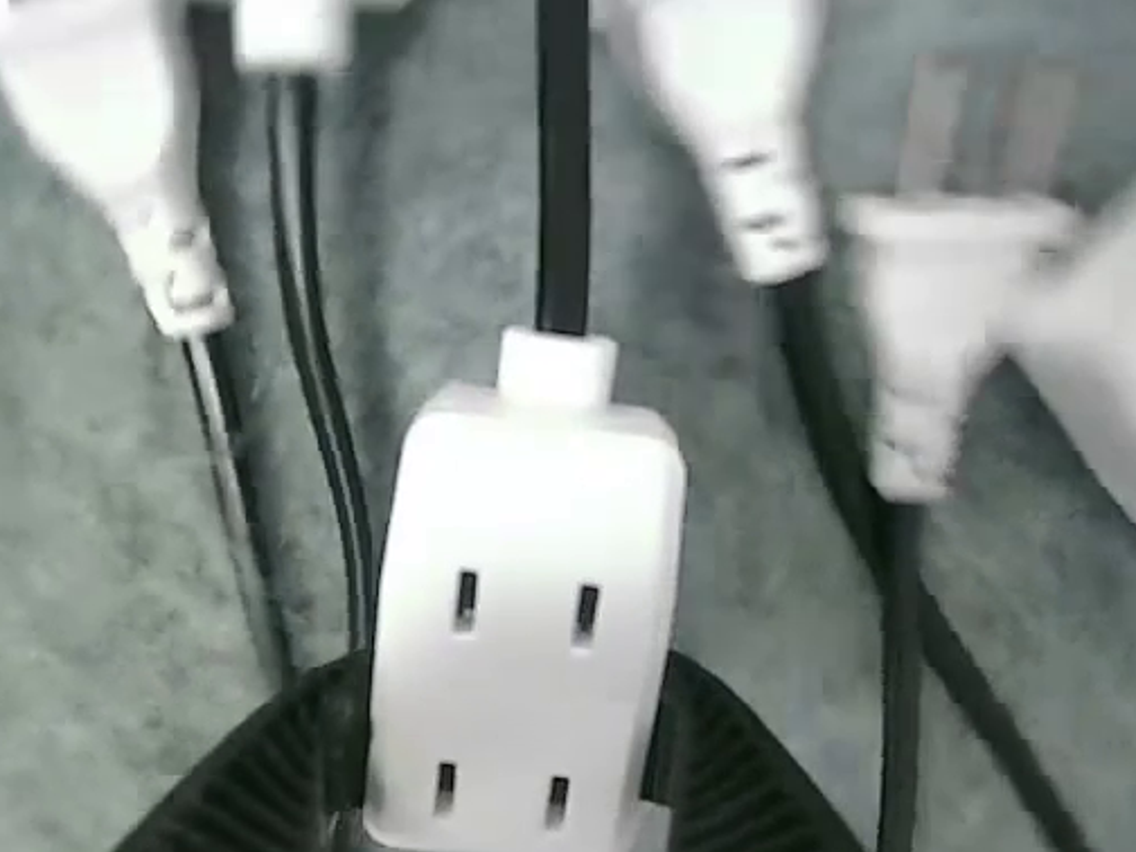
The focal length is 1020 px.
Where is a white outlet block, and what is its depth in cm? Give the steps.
Position in the image: (521, 659)
Opposite edges: (382, 578), (673, 615)
Size in pixels = sqrt((673 - 382)^2 + (615 - 578)^2) = 293 px
True size ≈ 3.2 cm
Depth = focal length * true size / size in pixels = 1020 * 3.2 / 293 = 11.1 cm
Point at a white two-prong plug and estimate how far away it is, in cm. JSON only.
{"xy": [941, 273], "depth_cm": 13.0}
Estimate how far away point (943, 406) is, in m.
0.140
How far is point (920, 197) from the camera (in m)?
0.135
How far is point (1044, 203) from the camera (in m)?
0.131
